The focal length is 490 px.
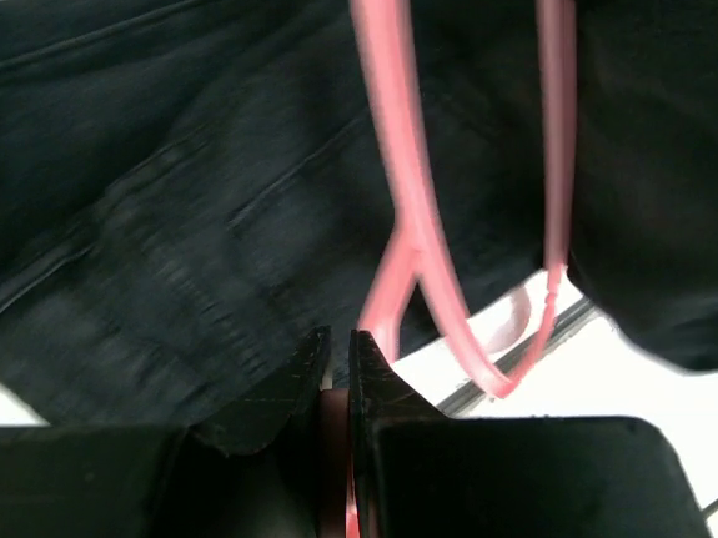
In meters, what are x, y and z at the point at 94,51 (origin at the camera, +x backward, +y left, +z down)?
(-0.196, 0.105, -0.086)

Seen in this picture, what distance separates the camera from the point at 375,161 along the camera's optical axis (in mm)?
236

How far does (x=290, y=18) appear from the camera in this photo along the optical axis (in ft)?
0.692

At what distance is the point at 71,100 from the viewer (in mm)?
198

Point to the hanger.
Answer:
(411, 216)

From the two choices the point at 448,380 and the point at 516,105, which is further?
the point at 448,380

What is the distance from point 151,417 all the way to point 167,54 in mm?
173

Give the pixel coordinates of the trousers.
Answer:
[167,229]

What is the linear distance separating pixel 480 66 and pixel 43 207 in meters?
0.210

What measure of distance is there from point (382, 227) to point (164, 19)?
133mm

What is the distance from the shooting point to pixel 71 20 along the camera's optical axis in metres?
0.189

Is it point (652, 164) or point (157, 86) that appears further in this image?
point (157, 86)

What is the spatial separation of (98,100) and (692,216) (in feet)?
0.734

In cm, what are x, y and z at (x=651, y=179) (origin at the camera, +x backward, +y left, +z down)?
(-16.6, -9.9, -3.1)

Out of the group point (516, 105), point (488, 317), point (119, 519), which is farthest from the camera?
point (488, 317)

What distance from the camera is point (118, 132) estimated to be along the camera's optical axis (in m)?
0.208

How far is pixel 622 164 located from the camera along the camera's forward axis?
0.180 m

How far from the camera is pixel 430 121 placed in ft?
0.801

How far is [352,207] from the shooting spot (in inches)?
9.71
